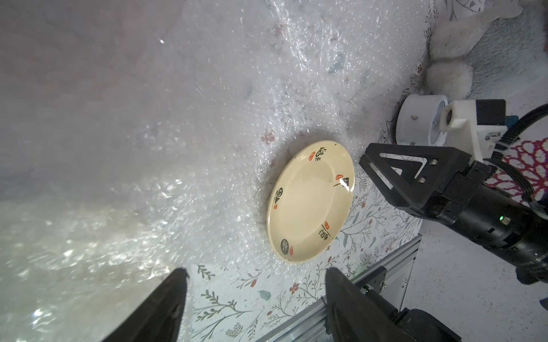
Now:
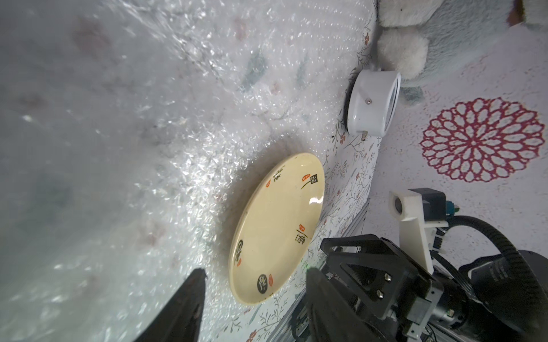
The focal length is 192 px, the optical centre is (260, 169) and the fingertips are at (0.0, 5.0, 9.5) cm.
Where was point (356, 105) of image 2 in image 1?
[403, 120]
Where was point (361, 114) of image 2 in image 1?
[408, 124]
